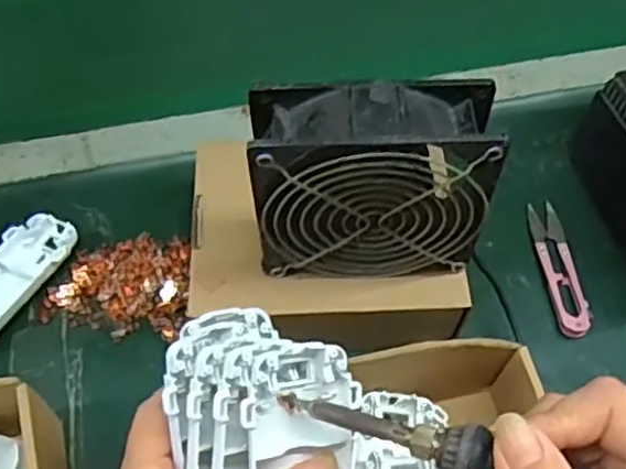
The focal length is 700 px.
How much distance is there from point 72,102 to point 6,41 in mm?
85

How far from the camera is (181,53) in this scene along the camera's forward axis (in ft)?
2.527

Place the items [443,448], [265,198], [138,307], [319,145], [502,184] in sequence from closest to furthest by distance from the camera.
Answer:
[443,448], [319,145], [265,198], [138,307], [502,184]

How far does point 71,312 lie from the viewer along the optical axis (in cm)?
44.5

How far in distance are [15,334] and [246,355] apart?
22.7cm

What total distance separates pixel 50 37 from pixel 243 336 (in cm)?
53.4

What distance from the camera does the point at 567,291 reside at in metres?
0.460

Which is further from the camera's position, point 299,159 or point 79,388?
point 79,388

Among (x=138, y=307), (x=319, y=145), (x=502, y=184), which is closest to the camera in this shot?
(x=319, y=145)

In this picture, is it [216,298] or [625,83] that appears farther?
[625,83]

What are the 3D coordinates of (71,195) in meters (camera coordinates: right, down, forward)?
(-0.172, -0.028, 0.500)

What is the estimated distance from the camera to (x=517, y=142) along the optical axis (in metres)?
0.532

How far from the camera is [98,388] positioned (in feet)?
1.389

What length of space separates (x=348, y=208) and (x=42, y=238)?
0.234 m

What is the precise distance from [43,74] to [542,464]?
0.649 m

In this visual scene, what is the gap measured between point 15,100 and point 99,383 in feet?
1.323

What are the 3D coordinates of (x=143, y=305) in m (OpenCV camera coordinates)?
(-0.108, 0.045, 0.448)

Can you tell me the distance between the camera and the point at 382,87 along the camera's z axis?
0.326m

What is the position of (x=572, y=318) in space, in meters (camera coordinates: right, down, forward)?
(0.165, 0.054, 0.439)

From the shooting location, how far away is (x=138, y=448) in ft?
0.958

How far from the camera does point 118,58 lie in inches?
29.55

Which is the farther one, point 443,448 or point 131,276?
point 131,276

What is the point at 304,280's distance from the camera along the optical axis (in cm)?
40.9
